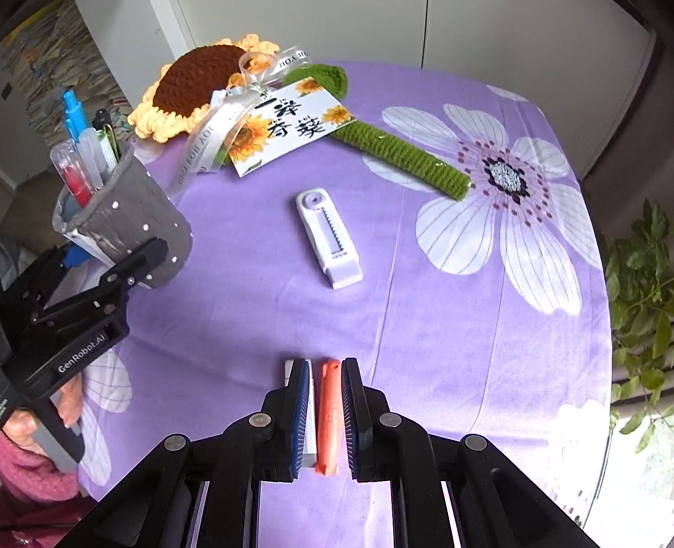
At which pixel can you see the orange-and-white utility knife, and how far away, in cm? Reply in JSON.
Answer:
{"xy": [328, 419], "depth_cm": 14.0}

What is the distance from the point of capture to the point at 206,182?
23.6cm

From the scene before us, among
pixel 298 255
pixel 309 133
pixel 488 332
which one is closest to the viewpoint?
pixel 488 332

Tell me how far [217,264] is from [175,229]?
0.139ft

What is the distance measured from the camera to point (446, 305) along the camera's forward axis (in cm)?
17.4

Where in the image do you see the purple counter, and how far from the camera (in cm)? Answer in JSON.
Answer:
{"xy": [442, 301], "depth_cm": 17.6}

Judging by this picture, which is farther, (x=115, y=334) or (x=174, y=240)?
(x=174, y=240)

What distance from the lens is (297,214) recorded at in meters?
0.212

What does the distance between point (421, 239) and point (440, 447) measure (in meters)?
0.154

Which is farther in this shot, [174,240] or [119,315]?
[174,240]

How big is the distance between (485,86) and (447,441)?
44.3 centimetres

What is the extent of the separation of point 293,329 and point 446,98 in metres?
0.321

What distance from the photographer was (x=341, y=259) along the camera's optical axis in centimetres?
17.6

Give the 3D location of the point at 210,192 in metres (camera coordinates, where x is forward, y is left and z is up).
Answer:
(0.230, 0.114, 0.076)

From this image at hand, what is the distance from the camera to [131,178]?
0.418 ft

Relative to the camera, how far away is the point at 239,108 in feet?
0.664

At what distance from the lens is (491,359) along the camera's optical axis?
15.7 cm

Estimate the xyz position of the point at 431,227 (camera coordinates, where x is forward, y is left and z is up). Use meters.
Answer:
(0.200, -0.071, 0.035)

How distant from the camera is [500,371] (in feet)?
0.500
